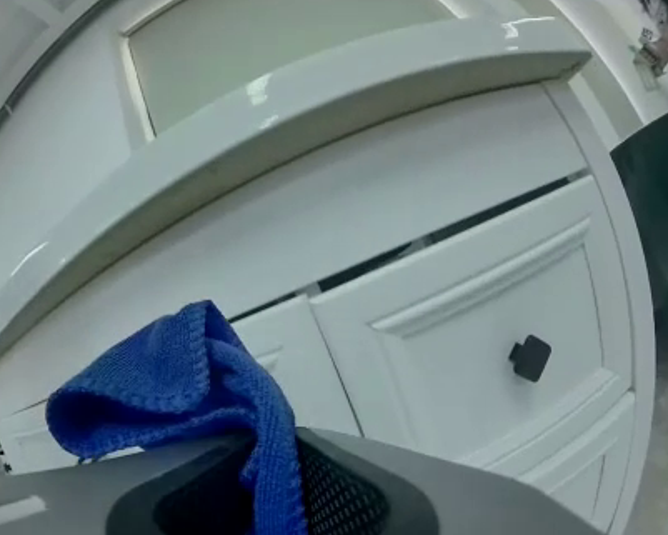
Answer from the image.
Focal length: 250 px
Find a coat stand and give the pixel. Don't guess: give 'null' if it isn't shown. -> null
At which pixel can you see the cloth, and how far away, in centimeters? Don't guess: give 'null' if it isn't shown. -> (220, 419), 7.7 cm
